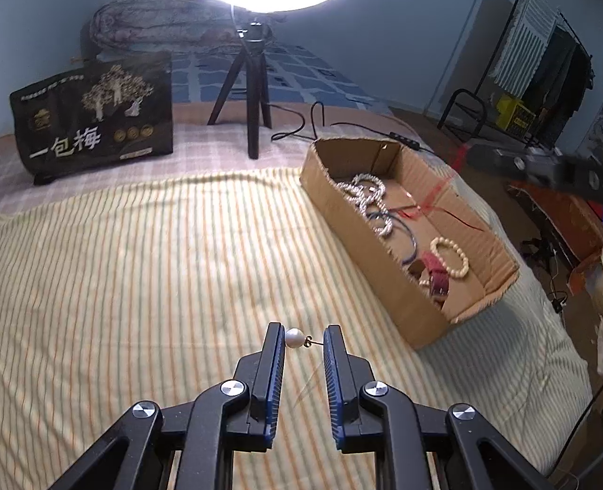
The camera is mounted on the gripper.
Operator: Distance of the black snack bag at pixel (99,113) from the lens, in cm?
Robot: 28.1 centimetres
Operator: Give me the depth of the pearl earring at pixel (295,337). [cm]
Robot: 13.1 centimetres
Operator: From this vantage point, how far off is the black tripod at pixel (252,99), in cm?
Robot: 37.6 centimetres
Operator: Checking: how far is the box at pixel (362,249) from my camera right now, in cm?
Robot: 28.1 centimetres
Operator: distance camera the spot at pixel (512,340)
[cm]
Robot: 27.6 centimetres
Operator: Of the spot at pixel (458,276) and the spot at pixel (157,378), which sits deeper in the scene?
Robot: The spot at pixel (458,276)
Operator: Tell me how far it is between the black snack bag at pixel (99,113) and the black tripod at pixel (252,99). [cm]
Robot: 21.6 centimetres
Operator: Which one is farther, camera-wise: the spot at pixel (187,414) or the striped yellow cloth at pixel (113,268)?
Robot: The striped yellow cloth at pixel (113,268)
